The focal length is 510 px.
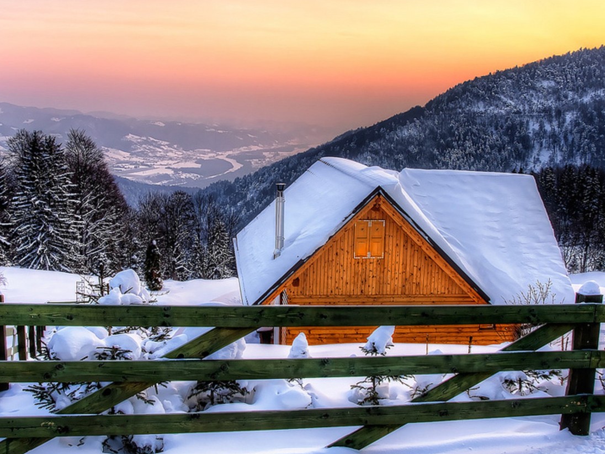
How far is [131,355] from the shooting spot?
162 inches

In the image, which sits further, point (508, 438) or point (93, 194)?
point (93, 194)

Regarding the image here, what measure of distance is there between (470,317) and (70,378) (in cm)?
318

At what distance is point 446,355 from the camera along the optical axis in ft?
13.9

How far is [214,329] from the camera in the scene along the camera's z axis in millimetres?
3855

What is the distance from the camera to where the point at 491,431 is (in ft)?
15.8

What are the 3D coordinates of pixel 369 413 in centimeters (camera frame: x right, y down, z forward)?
(55, 154, 423)

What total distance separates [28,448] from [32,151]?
1646 inches

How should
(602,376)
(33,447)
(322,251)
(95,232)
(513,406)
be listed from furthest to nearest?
(95,232) > (322,251) > (602,376) > (513,406) > (33,447)

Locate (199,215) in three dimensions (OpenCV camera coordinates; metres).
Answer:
(-13.65, -1.56, 66.25)

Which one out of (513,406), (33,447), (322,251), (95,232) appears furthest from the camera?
(95,232)

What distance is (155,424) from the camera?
3870 mm

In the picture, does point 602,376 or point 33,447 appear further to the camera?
point 602,376

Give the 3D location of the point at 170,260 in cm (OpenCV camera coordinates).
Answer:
(-1263, 319, 4765)

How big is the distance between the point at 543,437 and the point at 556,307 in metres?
1.24

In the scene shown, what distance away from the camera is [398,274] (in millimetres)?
15881

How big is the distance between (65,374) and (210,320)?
1127 mm

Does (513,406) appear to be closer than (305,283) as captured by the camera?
Yes

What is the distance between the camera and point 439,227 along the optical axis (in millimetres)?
18055

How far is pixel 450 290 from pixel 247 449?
1273 cm

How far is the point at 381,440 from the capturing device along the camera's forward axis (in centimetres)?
457

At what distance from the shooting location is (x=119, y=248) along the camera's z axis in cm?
4803

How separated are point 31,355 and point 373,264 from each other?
10.8 m
